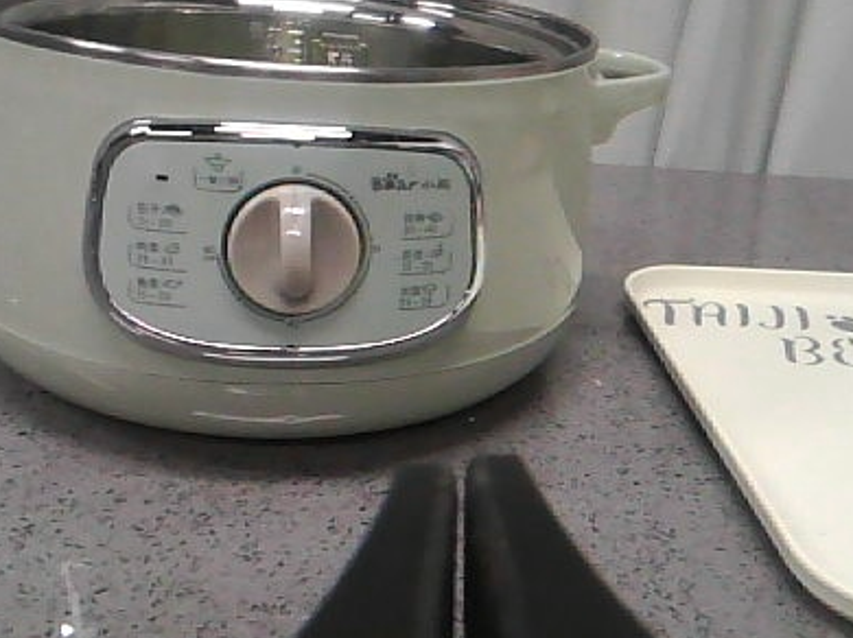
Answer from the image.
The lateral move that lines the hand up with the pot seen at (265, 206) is 2 inches to the left.
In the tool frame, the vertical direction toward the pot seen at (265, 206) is down.
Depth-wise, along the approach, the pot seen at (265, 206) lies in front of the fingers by 8 inches.
